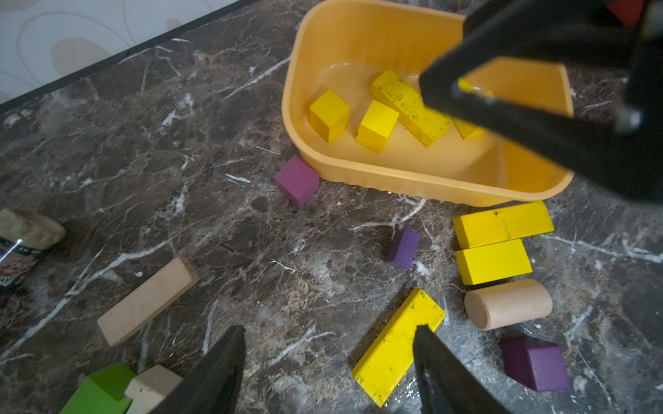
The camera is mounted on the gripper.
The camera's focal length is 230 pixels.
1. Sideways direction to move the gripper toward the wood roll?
Right.
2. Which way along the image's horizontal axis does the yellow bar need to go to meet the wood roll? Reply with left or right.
Right.
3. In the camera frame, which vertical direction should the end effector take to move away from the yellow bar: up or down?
Up.
